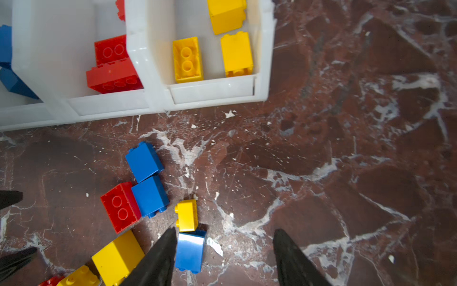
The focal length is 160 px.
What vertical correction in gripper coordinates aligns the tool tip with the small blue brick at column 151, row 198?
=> down: 60 millimeters
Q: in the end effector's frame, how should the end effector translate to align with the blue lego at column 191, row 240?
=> left: 36 millimeters, then down: 95 millimeters
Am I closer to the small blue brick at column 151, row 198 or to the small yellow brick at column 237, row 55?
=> the small blue brick
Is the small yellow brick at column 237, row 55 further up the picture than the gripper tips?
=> yes
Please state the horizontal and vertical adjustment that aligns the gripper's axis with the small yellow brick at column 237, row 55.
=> right: 19 millimeters, then up: 89 millimeters
